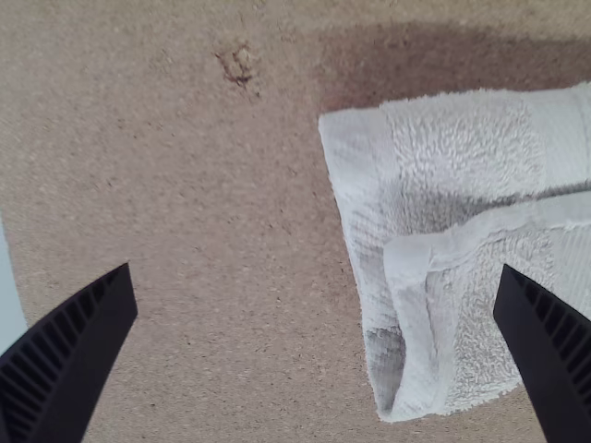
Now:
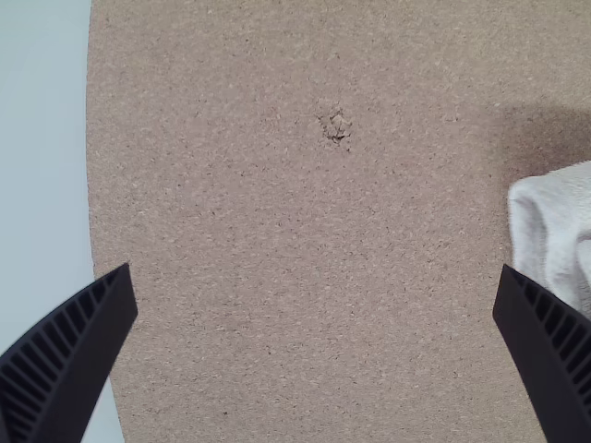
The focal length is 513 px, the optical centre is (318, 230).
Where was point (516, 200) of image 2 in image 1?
moved
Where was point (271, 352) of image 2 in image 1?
[189, 342]
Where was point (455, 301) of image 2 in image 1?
hidden
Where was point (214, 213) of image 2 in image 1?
[110, 184]
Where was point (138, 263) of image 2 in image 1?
[46, 244]
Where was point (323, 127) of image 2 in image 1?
[224, 68]
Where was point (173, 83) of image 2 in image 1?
[59, 38]
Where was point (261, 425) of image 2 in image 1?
[193, 419]
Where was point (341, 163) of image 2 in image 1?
[249, 112]
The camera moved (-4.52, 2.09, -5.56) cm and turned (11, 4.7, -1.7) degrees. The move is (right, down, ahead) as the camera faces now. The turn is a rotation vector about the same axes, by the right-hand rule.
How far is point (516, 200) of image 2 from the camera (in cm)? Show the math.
Match in image 1: it moved, so can't triangulate
Estimated depth ≈ 21.5 cm
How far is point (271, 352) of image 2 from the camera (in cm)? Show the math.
Match in image 1: (189, 342)
Lens distortion: too large to triangulate
Estimated depth ≈ 22.9 cm
